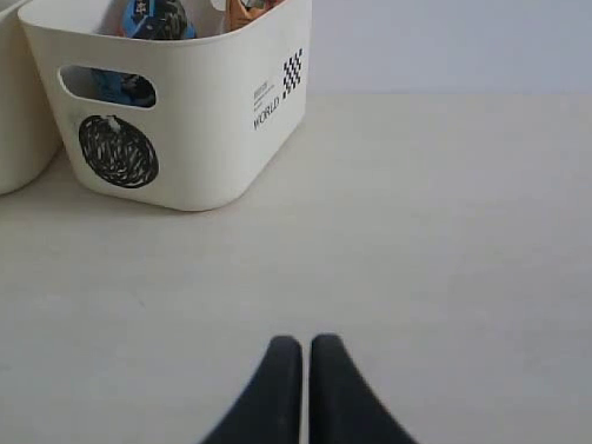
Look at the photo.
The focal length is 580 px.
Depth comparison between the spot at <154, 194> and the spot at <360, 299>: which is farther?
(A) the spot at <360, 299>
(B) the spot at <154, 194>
(B)
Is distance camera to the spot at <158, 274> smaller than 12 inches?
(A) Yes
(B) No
(B)
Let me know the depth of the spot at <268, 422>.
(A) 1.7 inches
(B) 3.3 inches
(B)
